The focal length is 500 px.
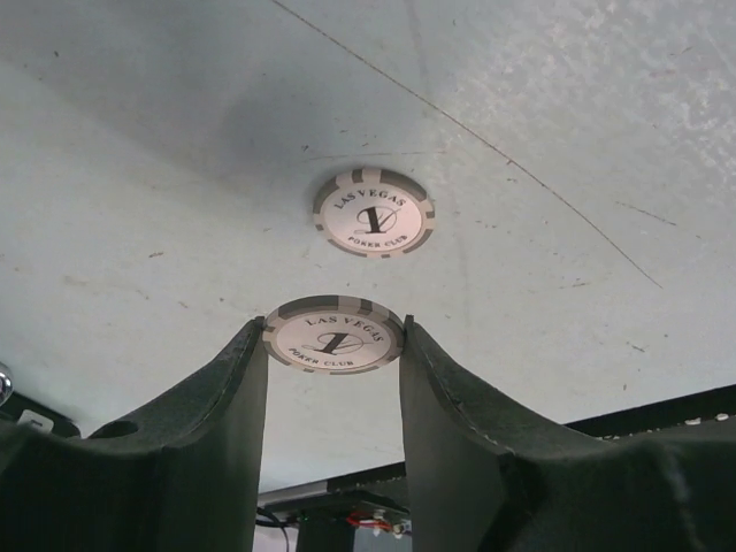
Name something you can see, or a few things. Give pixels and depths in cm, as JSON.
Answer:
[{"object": "round grey-and-white poker chip", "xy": [332, 335], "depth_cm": 13.4}]

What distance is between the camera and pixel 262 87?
13.0cm

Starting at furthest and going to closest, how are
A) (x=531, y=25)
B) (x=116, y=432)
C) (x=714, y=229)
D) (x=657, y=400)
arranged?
(x=657, y=400), (x=714, y=229), (x=531, y=25), (x=116, y=432)

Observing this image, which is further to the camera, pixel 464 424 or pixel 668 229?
pixel 668 229

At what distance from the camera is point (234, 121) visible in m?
0.139

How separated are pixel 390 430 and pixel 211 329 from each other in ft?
0.506

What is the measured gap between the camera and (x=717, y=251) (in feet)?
0.542

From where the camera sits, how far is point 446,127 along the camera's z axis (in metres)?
0.135

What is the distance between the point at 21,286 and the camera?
0.749 ft

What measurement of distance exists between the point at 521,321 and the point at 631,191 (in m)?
0.077

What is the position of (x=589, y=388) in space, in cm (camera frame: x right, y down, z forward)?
(11.1, 5.6, 25.5)

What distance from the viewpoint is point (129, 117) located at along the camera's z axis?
14.2cm

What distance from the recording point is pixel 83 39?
0.401ft

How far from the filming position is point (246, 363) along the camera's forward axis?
0.106 m

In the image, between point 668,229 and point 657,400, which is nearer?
point 668,229

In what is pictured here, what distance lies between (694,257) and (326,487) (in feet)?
1.341

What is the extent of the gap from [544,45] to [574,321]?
124 millimetres

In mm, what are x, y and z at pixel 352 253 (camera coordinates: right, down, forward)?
(-6, -8, 180)
